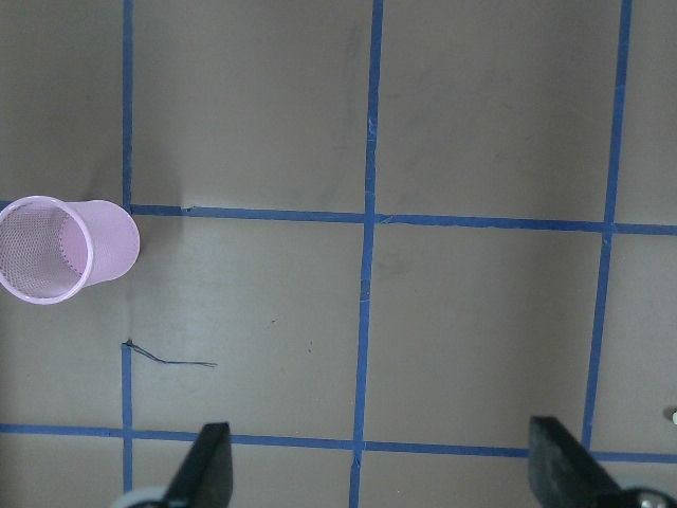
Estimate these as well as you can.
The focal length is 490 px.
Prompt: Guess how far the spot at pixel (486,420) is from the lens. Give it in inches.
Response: Approximately 20.3 inches

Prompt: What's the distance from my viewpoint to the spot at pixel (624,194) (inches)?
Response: Approximately 19.1 inches

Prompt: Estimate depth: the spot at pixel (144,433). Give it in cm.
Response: Approximately 52.4 centimetres

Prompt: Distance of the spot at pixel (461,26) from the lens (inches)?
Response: Approximately 18.6 inches

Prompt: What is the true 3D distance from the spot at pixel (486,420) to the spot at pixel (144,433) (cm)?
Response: Approximately 36.4 centimetres

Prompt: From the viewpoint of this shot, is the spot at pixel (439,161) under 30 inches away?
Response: Yep

